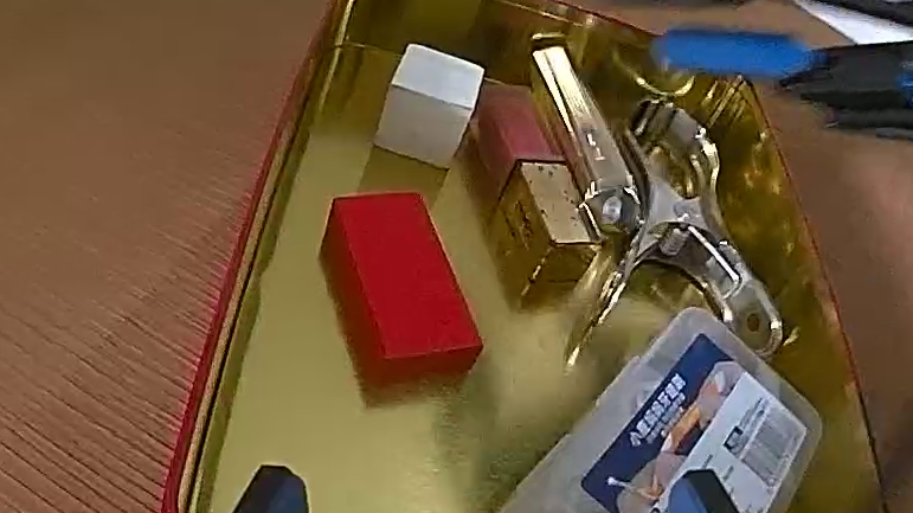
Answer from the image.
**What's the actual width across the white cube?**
31 millimetres.

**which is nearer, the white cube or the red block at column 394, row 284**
The red block.

